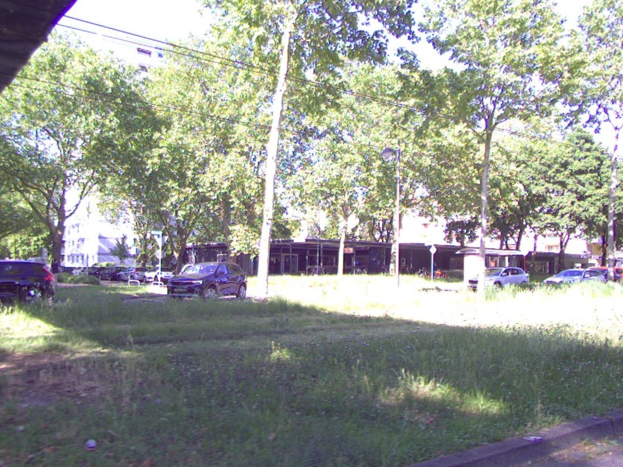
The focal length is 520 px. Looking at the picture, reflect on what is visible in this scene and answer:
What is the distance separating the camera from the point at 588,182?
191 feet

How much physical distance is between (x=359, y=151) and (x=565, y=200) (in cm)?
2565

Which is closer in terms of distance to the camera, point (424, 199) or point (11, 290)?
point (11, 290)

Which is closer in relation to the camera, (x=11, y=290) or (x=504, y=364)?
(x=504, y=364)

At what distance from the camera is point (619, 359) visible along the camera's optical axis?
747 cm

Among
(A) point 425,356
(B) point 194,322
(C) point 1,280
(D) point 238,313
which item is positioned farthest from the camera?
(C) point 1,280

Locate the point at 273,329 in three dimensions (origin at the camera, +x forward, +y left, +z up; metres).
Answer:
(9.84, 0.74, -1.77)

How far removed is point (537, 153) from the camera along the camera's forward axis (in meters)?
55.0

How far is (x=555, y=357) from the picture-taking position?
720cm

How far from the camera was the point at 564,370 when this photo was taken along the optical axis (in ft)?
21.8

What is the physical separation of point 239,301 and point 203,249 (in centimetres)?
4979

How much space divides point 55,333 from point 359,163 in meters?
40.3

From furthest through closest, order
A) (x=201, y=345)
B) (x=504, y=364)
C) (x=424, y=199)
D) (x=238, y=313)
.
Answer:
(x=424, y=199) > (x=238, y=313) > (x=201, y=345) > (x=504, y=364)

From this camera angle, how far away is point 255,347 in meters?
7.68

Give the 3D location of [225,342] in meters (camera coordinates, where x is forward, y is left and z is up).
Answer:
(8.49, 1.43, -1.73)

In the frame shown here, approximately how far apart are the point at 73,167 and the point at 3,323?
131 feet

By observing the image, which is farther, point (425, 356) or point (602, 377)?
point (425, 356)

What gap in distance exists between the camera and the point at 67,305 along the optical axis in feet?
41.1

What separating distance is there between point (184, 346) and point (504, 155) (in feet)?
159

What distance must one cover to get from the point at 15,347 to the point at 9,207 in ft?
217

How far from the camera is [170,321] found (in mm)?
10792

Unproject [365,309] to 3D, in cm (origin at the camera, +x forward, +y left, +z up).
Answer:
(1495, -147, -208)

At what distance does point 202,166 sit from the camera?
4396cm
